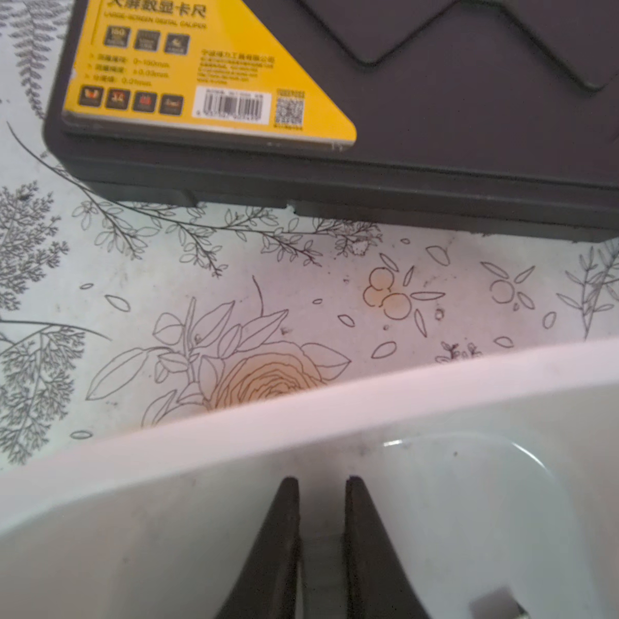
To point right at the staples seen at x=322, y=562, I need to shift 0.1 cm to the right and 1.1 cm down.
